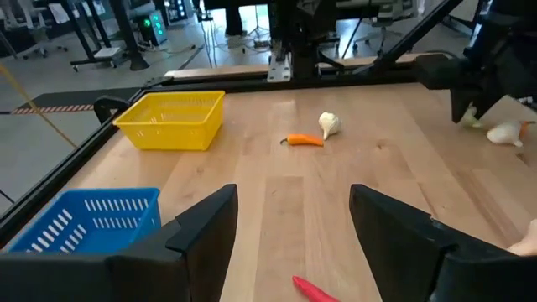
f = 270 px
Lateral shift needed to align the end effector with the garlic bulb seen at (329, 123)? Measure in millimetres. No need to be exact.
Right by 79 mm

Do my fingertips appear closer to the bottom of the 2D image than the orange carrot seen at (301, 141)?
Yes

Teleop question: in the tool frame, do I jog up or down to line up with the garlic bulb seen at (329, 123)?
Down

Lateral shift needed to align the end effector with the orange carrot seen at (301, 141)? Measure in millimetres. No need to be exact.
Right by 36 mm

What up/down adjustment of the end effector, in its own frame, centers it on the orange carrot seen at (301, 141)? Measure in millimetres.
Down by 69 mm

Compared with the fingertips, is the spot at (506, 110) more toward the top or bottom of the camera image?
Top

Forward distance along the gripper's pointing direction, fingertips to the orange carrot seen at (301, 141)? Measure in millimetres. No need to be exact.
301 mm

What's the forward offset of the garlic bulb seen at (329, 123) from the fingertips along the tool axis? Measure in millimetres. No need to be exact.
314 mm

